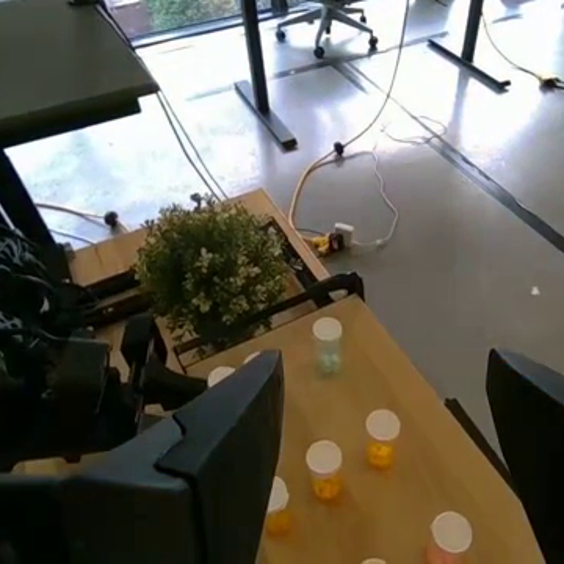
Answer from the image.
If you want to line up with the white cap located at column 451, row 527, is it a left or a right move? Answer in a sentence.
The white cap located at column 451, row 527 is positioned to the gripper's right.
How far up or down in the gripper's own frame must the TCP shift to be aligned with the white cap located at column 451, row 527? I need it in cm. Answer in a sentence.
The up/down move of the end effector in its own frame that lines it up with the white cap located at column 451, row 527 is 21.9 cm down.
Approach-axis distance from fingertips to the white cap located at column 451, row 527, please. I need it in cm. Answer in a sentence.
Ignoring sideways offset, the white cap located at column 451, row 527 is ahead of the fingertips along the gripper's axis by 16.6 cm.
